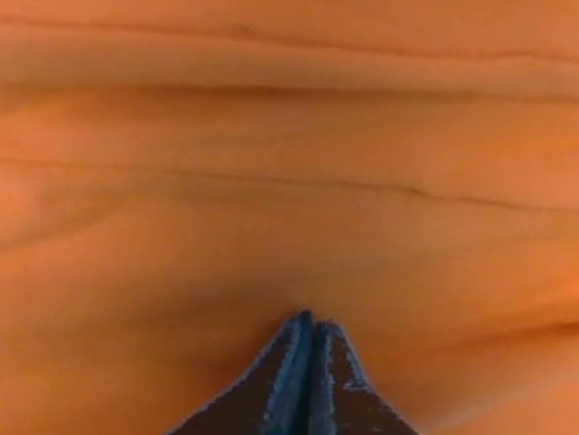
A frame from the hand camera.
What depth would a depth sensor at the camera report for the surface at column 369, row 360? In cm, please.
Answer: approximately 15.4 centimetres
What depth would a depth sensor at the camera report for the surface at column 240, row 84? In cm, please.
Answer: approximately 12.9 centimetres
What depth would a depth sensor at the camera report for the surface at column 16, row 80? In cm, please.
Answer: approximately 12.1 centimetres
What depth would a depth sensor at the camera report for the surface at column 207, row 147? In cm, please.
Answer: approximately 13.1 centimetres
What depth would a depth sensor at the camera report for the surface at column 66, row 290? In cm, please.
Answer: approximately 13.3 centimetres
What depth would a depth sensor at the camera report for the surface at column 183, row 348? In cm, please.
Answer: approximately 14.2 centimetres
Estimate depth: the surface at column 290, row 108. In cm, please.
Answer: approximately 13.3 centimetres
